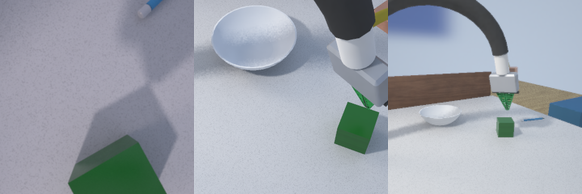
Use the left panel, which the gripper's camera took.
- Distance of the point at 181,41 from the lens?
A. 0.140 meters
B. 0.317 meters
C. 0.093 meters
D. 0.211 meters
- D.
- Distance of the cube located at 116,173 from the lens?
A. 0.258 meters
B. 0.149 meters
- B.
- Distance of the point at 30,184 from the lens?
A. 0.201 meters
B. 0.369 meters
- A.
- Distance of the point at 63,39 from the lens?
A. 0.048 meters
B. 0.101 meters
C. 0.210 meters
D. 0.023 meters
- C.
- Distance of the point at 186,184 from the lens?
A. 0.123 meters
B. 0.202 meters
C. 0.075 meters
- B.
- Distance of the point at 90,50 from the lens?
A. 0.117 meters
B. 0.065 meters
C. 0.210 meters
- C.
